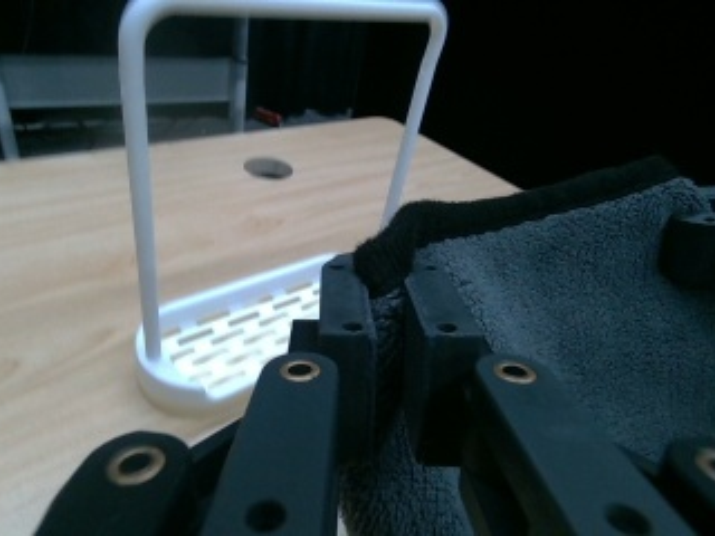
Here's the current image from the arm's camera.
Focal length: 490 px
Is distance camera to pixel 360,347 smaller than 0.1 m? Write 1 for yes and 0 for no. 1
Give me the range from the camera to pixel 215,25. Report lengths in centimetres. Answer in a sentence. Pixel 215,25 has a depth from the camera of 186.2 cm.
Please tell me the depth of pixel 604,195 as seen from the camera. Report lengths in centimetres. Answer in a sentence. Seen from the camera, pixel 604,195 lies at a depth of 15.9 cm.
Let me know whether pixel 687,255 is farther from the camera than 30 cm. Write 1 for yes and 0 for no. 0
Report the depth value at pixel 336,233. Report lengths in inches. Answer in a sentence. The distance between the lens and pixel 336,233 is 16.3 in.
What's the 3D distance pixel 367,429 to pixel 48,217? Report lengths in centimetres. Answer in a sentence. Pixel 367,429 and pixel 48,217 are 36.5 cm apart.
